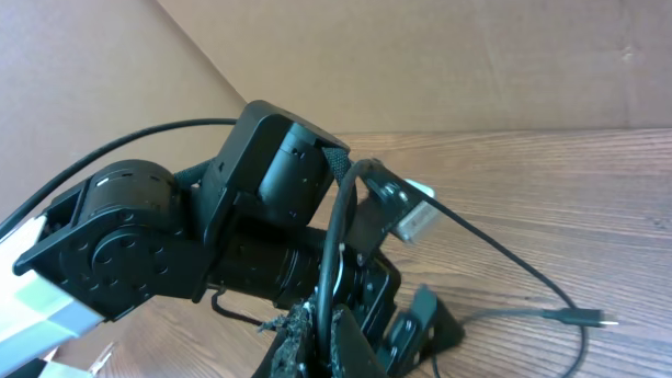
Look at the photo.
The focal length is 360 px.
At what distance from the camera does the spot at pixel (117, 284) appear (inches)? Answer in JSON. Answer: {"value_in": 7.1}
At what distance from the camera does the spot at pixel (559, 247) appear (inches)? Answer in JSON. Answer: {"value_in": 17.0}
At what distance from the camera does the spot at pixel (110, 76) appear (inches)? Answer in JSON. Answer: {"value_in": 32.4}
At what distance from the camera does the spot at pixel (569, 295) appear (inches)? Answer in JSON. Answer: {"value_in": 15.6}
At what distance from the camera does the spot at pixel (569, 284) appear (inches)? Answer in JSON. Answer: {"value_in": 15.8}
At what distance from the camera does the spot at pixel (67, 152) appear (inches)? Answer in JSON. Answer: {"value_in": 30.7}
